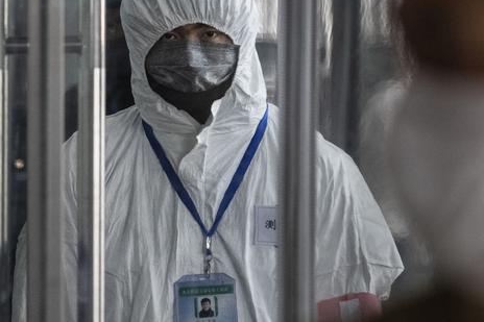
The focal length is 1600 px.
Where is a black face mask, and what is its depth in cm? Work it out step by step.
Location: (191, 74)
Endpoints: (146, 71), (234, 76)
Apparent span = sqrt((234 - 146)**2 + (76 - 71)**2) = 88 px
Physical span ~ 14.0 cm
Depth = focal length * physical span / apparent span = 1600 * 14.0 / 88 = 254.5 cm
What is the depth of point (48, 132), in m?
2.257
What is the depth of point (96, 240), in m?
2.351
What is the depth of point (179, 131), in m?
2.603
